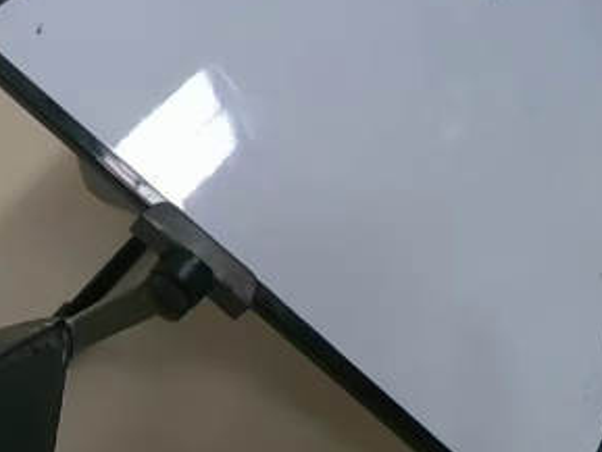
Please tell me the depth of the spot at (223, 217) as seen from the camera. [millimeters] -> The camera is 182 mm from the spot at (223, 217).
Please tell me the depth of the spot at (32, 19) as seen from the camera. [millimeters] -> The camera is 179 mm from the spot at (32, 19).
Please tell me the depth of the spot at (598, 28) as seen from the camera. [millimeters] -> The camera is 272 mm from the spot at (598, 28).
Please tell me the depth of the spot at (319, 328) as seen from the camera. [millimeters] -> The camera is 183 mm from the spot at (319, 328).
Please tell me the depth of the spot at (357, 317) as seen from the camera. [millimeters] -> The camera is 189 mm from the spot at (357, 317).
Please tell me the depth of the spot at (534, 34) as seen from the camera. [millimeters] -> The camera is 255 mm from the spot at (534, 34).
